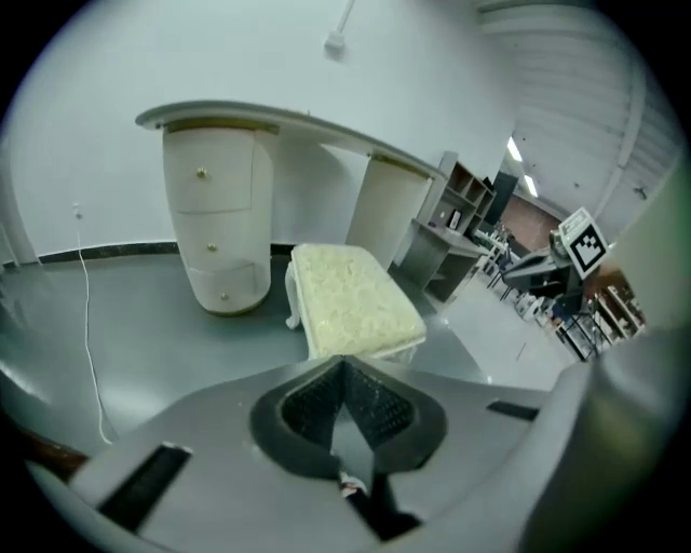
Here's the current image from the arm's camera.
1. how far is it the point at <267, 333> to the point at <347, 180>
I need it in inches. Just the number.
36.9
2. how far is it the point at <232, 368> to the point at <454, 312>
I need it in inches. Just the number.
81.5
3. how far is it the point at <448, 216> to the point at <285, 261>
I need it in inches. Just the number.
62.1
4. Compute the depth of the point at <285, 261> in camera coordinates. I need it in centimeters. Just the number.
105.4
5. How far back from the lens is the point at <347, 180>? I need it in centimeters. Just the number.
91.2
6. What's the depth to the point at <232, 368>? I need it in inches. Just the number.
18.9
